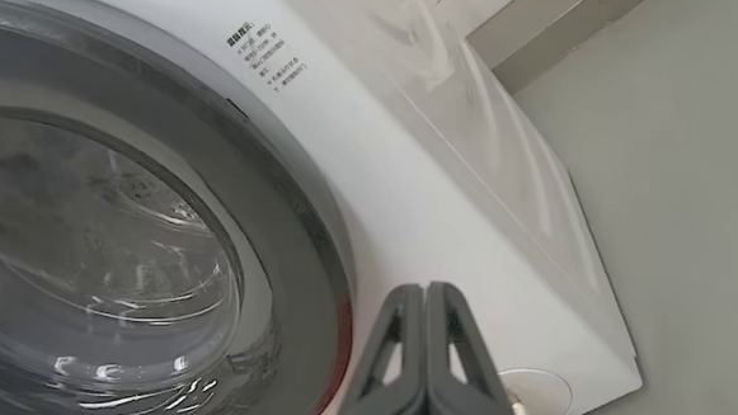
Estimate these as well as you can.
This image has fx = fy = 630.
Please determine whether the surface at column 517, row 19 is closer to the camera than the surface at column 275, row 278. (yes/no)
No
Please determine whether the surface at column 64, row 142 is closer to the camera than the surface at column 644, row 359. (yes/no)
Yes
I want to know how far the surface at column 582, row 330 is from the camera. Reply in plain English.
I'd say 54.1 cm.
Depth to the surface at column 409, row 259, please. Reply in plain English.
Looks like 50.4 cm.
Where along the depth axis is the surface at column 526, row 289, counting from the camera? Reply in plain English.
Estimated at 51.8 cm.
If you measured straight from the surface at column 582, row 330 to the surface at column 526, row 289 with a ruler, what would you get? Reply in plain English.
Roughly 7.4 cm.
